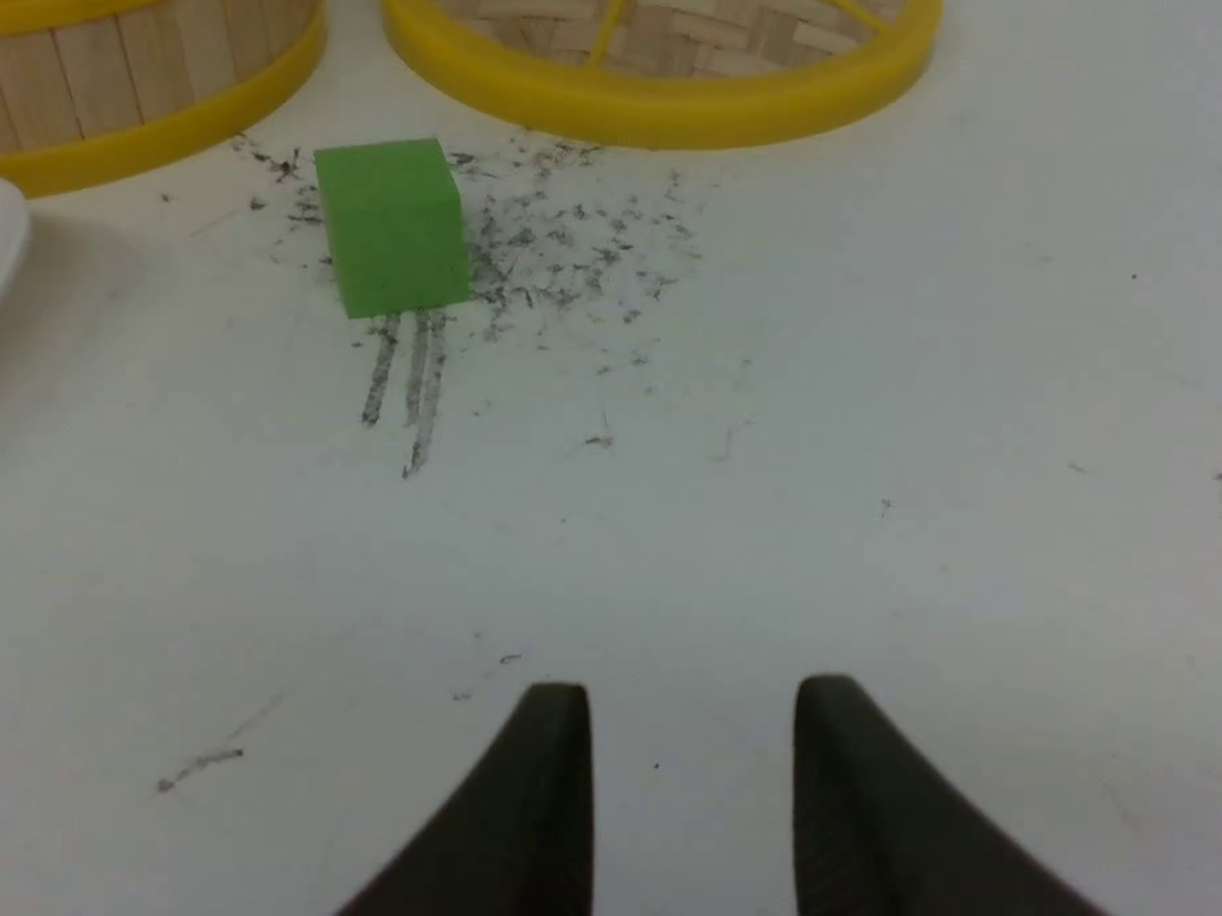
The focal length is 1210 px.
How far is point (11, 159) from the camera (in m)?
0.366
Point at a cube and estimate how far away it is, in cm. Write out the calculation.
Location: (388, 189)
Edges: (382, 143), (406, 310)
Size in the image = sqrt((406 - 382)^2 + (310 - 143)^2) = 169 px
Actual size ≈ 4.6 cm
Depth = focal length * actual size / size in the image = 1210 * 4.6 / 169 = 32.9 cm
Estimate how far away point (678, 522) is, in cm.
29.1
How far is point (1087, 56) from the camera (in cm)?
48.5
